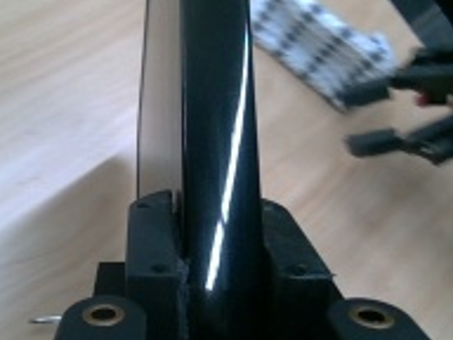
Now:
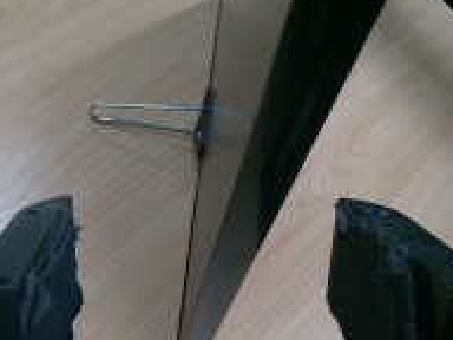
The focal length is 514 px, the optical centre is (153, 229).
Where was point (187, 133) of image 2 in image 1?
hidden
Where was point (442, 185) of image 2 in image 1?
[446, 324]
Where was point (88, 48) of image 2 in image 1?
hidden
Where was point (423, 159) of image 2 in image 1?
[434, 300]
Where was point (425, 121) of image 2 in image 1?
[442, 261]
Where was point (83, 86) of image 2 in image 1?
hidden
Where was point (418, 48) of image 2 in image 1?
[448, 183]
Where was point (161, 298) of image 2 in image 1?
out of view
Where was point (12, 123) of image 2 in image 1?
hidden
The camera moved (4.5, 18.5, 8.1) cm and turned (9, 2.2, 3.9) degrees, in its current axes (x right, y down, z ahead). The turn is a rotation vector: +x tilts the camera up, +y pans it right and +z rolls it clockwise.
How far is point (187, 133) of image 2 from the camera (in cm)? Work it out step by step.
In image 1: hidden, so can't triangulate
Depth by eye ~ 33.7 cm
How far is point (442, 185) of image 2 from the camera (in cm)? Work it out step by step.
In image 1: (446, 324)
Lens distortion: small
Corrected for the turn = (446, 324) rotated by (-9, -2.2, -3.9) degrees = (440, 387)
Parallax in y = 387 - 185 = 202 px
Pixels from centre = 387 - 229 = 158 px
Depth = (focal length * move down - pixels from centre * move ahead) / parallax = (514 * 18.5 - 158 * 8.1) / 202 = (9509 - 1279.8) / 202 = 8229.2 / 202 = 40.7 cm
